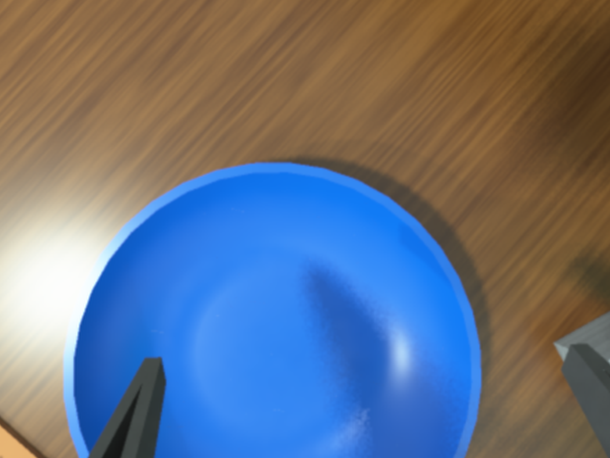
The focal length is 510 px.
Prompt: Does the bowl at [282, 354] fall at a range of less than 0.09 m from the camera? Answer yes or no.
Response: No

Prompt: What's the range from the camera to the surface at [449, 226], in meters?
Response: Roughly 0.194 m

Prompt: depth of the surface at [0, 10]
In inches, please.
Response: Roughly 6.9 in

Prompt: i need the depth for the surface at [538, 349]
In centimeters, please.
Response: Roughly 19.8 cm

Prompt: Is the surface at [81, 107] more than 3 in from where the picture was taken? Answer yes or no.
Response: Yes

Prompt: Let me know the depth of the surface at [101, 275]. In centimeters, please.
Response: Roughly 15.6 cm

